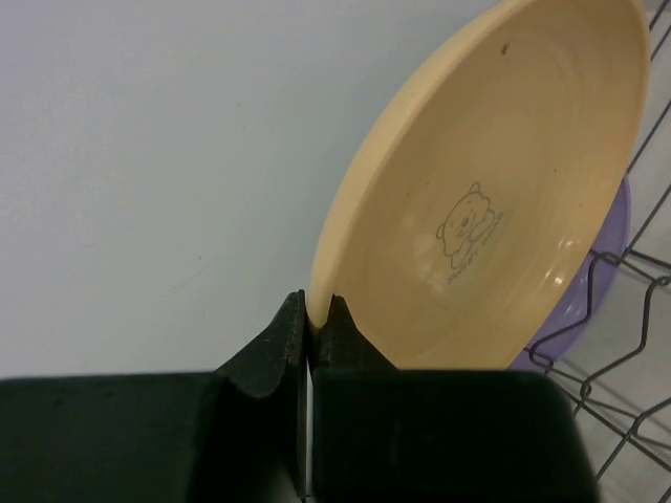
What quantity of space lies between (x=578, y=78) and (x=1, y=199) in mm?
348

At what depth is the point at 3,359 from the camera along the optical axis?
32.0cm

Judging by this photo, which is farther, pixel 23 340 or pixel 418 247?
pixel 23 340

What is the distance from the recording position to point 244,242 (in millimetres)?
372

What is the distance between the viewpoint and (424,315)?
0.637 ft

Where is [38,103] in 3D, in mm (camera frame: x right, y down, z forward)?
(-195, -96, 263)

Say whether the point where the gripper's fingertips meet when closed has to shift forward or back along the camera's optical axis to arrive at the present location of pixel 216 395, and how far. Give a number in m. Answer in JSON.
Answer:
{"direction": "back", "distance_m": 0.109}

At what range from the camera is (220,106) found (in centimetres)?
31.3

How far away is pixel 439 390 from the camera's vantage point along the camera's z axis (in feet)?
0.109

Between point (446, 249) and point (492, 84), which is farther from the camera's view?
point (446, 249)

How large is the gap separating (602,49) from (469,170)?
0.223 feet

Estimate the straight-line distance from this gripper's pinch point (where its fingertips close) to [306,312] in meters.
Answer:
0.027

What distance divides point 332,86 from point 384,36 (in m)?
0.062

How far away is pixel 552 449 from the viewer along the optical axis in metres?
0.030

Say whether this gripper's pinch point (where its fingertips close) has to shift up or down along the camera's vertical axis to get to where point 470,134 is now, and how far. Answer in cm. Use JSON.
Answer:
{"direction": "up", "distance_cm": 6.5}

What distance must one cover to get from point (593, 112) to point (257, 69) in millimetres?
233

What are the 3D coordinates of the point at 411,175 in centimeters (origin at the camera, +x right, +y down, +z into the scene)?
(2.7, -2.8, 15.2)

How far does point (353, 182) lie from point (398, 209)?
0.136 feet

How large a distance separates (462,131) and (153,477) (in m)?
0.156

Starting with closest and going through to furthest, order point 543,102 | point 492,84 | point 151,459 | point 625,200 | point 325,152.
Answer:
point 151,459 → point 492,84 → point 543,102 → point 625,200 → point 325,152

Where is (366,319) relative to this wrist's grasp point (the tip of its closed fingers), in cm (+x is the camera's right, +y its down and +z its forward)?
(1.8, 0.8, 1.6)

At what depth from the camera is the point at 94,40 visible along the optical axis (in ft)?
0.858

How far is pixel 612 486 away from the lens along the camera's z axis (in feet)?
0.919

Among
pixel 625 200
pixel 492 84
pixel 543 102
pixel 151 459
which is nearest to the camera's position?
pixel 151 459

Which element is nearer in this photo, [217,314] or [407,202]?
[407,202]

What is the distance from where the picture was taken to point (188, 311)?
375 millimetres

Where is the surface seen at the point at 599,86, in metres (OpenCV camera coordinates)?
(0.113, -0.072, 0.176)
